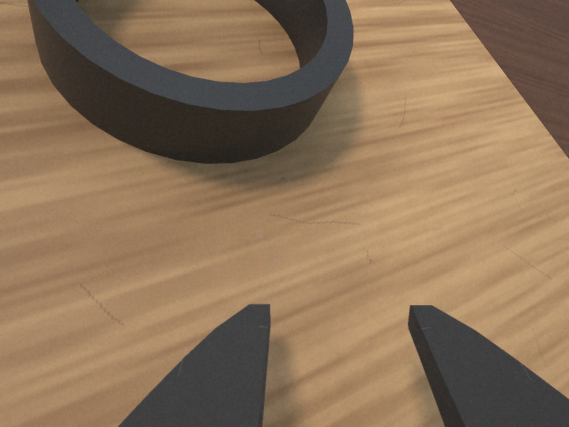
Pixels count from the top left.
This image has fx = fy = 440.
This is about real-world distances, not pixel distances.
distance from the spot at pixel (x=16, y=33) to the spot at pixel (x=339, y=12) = 9.7 cm
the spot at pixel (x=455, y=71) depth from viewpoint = 19.0 cm
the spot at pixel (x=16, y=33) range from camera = 12.5 cm
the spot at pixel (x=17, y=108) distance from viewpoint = 11.5 cm
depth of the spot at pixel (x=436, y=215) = 14.7 cm
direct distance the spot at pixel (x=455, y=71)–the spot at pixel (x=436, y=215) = 8.0 cm
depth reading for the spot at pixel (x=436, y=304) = 13.0 cm
